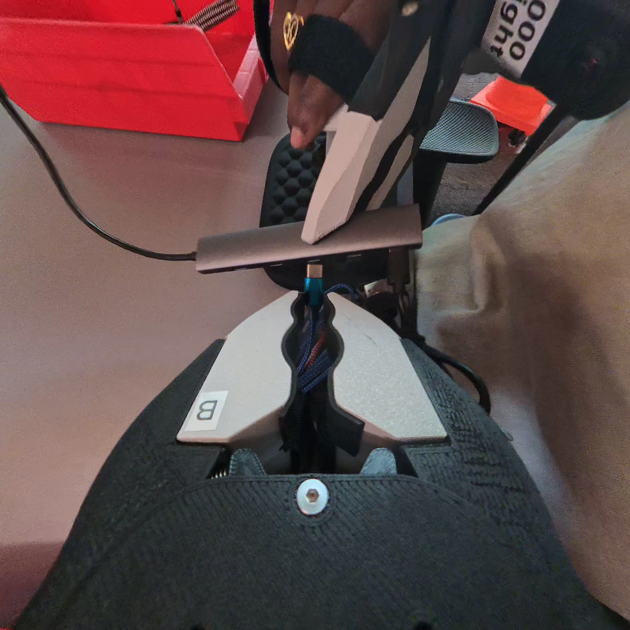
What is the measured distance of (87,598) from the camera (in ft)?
0.126

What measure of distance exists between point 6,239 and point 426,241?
1.428 feet

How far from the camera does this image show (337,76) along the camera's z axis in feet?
0.380

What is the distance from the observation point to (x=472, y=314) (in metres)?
0.191

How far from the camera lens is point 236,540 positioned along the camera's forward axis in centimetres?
4.4

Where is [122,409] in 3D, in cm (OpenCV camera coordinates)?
(-15.6, 7.7, 21.4)

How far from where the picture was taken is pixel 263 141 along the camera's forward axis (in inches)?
11.73

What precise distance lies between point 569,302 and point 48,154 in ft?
1.626

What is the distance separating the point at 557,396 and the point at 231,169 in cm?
33.3

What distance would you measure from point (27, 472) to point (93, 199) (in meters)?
0.259

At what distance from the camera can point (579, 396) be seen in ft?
0.422

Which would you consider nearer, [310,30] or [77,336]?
[310,30]

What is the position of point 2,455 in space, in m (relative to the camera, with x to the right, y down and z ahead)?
(-0.245, 0.110, 0.207)

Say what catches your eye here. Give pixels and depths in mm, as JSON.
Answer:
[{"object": "red box", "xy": [119, 75], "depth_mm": 242}, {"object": "grey hub", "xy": [259, 243], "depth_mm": 141}]

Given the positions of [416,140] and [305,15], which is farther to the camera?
[416,140]

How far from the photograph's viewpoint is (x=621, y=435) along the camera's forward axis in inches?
4.37

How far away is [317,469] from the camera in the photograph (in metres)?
0.172

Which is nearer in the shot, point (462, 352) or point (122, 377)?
point (462, 352)
